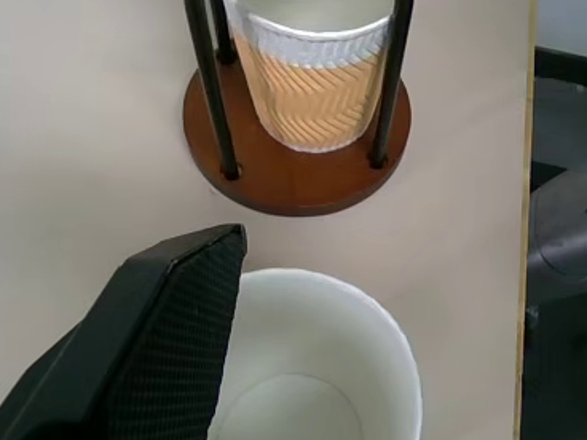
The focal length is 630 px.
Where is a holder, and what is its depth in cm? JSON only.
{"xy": [265, 176], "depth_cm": 27.4}
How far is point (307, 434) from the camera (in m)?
0.233
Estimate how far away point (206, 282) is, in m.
0.086
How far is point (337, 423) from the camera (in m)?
0.236
